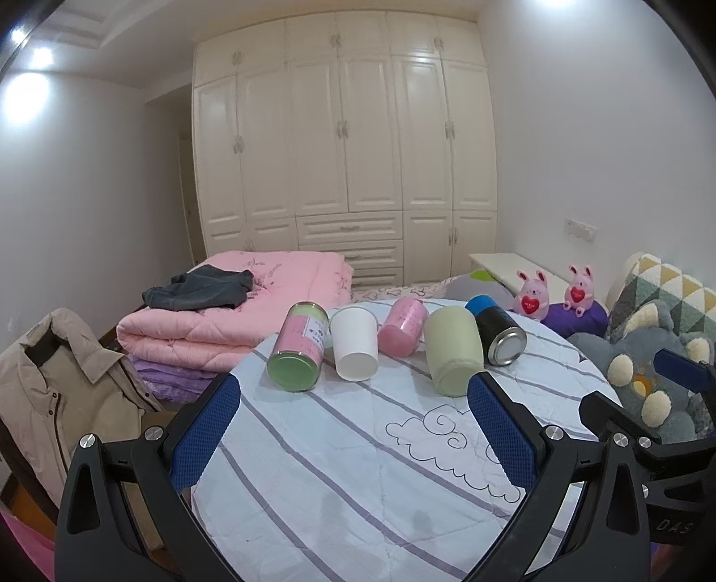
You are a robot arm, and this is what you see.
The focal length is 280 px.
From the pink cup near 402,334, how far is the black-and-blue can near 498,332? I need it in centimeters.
13.2 cm
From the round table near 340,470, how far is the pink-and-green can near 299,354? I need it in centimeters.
14.2 cm
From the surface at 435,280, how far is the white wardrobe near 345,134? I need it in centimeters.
132.2 cm
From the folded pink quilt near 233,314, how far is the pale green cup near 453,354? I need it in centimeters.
80.2 cm
